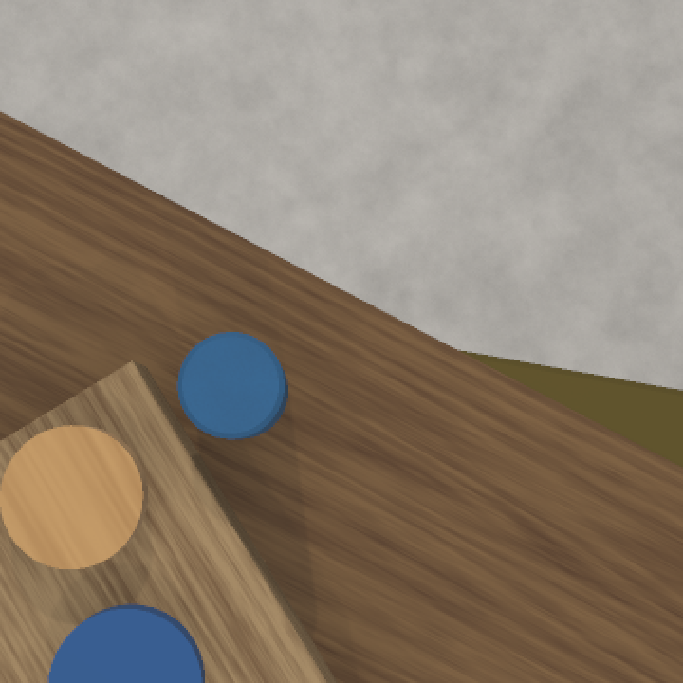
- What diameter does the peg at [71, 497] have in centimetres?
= 4.0
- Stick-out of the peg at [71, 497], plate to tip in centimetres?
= 1.0
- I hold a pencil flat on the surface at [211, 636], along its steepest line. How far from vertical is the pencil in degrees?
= 90
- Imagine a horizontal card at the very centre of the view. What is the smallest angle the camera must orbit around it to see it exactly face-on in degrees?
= 5
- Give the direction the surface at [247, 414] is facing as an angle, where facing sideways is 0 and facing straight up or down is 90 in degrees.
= 90
